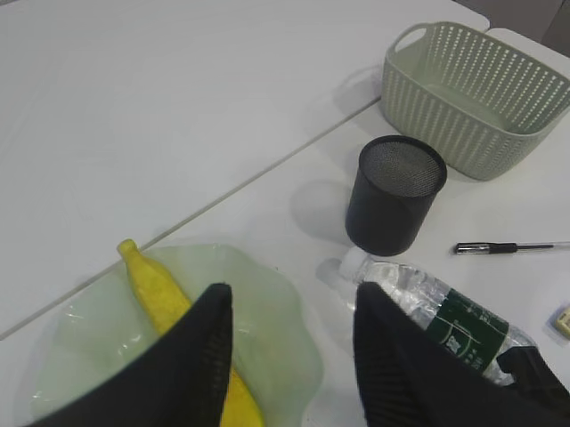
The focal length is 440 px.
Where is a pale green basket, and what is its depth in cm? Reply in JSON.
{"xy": [472, 97], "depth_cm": 62.8}
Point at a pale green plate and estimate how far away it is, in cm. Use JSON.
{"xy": [88, 329], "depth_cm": 37.3}
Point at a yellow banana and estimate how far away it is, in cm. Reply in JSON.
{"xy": [157, 286], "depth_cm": 37.9}
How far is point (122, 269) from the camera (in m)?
0.390
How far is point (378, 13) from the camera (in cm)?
78.3
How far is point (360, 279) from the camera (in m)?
0.422
